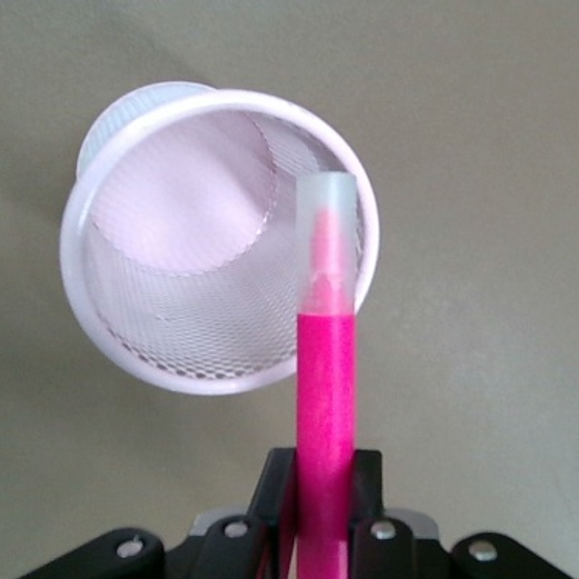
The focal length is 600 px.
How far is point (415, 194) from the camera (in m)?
0.30
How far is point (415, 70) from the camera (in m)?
0.28
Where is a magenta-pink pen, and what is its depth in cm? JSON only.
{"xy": [327, 194], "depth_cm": 15.4}
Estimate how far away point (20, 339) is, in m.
0.24
